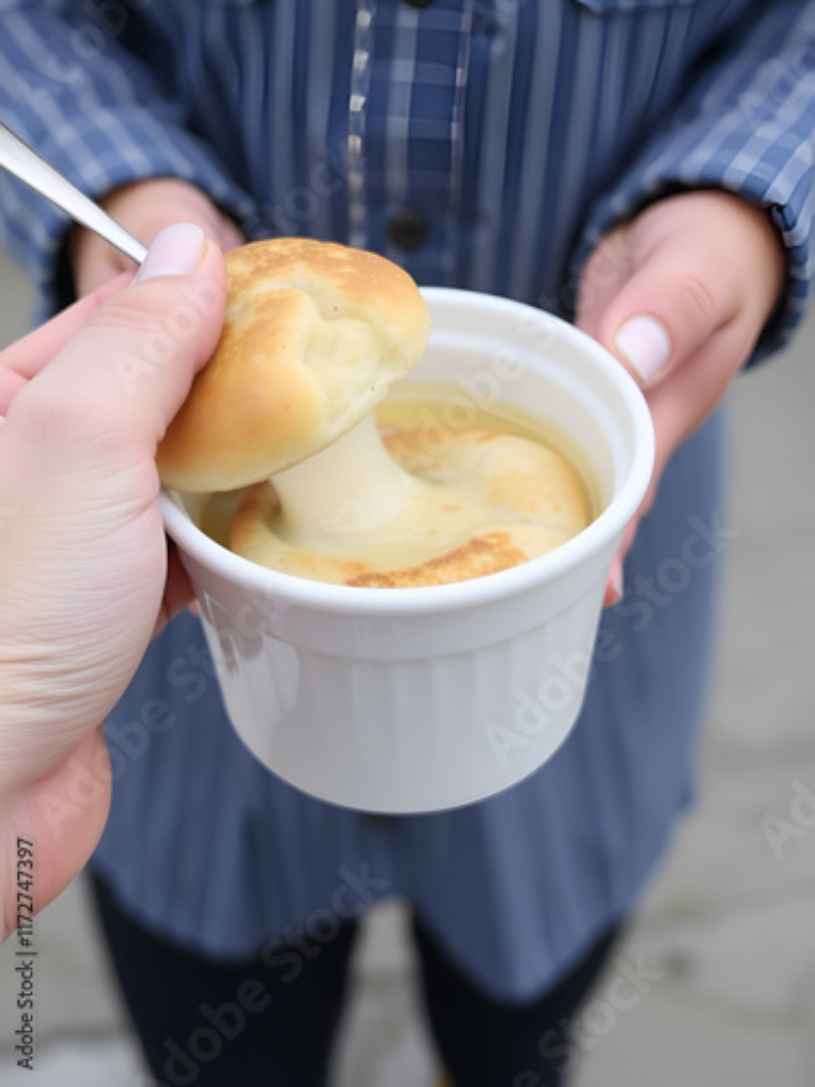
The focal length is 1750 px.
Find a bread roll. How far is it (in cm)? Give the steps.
Position in the image: (435, 516)
Opposite edges: (235, 551), (583, 485)
Span in the image = √((583 - 235)² + (551 - 485)²) = 354 px
Actual span ≈ 6.8 cm
Distance from the camera = focal length · actual span / span in the image = 1750 · 6.8 / 354 = 33.6 cm
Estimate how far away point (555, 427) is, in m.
0.35
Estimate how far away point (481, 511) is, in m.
0.34
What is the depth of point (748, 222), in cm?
38.4
